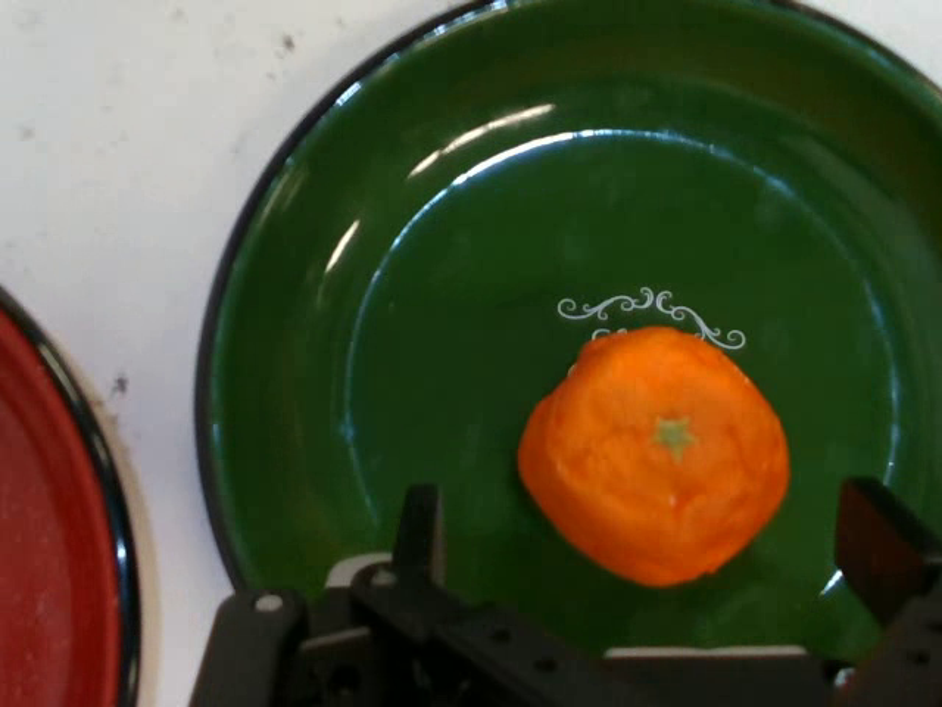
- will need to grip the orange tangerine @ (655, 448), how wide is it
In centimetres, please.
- Around 6 centimetres
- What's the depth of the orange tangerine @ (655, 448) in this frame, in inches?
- Around 8 inches
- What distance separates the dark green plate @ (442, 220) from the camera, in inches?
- Around 10 inches
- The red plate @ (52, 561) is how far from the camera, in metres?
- Around 0.24 metres
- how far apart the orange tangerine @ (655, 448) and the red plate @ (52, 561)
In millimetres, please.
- Around 162 millimetres
